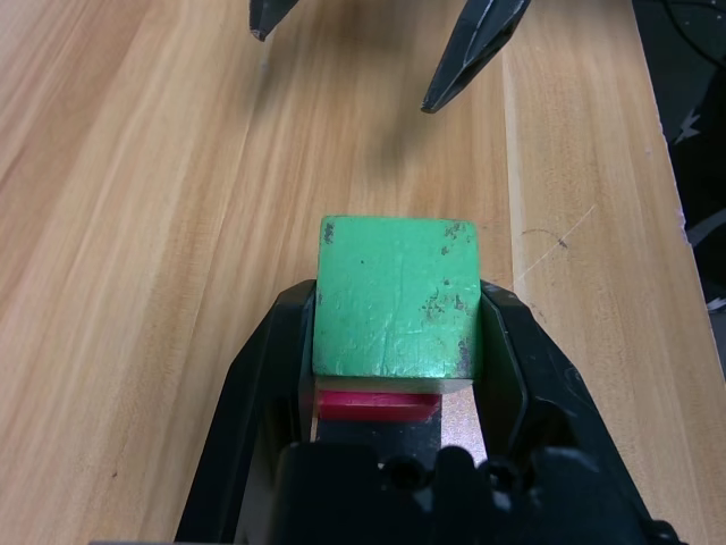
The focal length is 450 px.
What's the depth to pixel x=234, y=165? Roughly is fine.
~0.23 m

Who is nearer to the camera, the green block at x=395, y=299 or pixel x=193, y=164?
the green block at x=395, y=299

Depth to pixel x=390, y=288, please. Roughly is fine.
~0.11 m

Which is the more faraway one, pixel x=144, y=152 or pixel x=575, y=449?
pixel x=144, y=152

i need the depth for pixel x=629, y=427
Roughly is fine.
~0.18 m

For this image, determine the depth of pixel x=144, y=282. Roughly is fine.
~0.20 m

